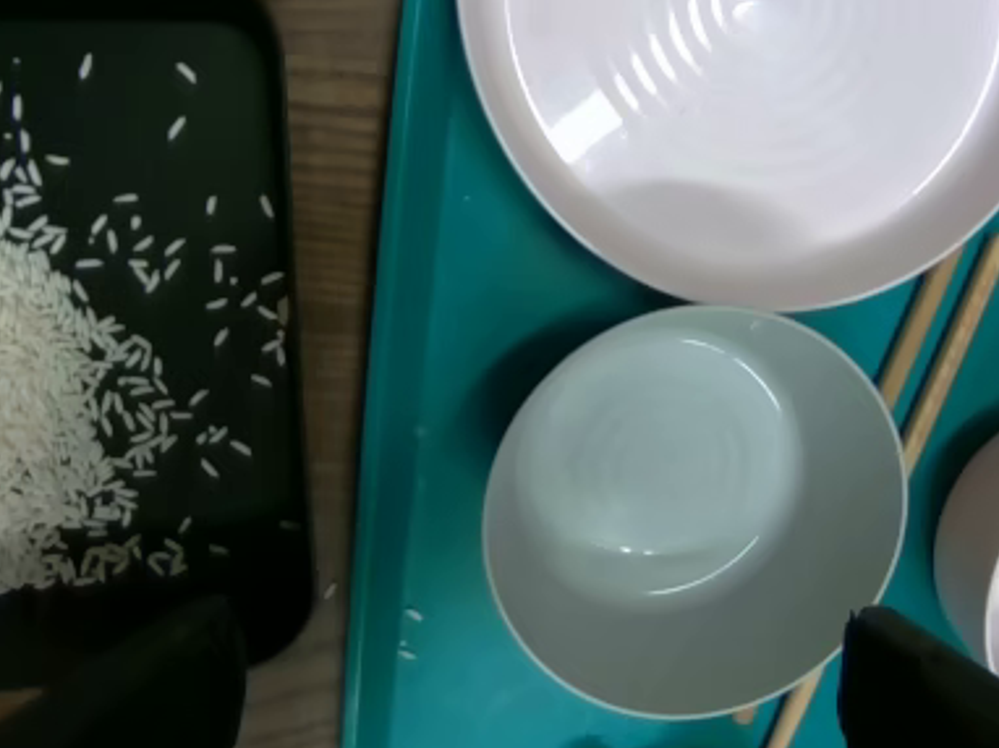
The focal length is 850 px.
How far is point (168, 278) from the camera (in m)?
0.246
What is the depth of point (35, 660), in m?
0.252
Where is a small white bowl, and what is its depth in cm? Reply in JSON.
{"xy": [696, 482], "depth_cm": 27.5}
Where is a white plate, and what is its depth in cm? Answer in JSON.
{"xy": [772, 40], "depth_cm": 25.4}
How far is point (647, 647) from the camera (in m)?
0.263
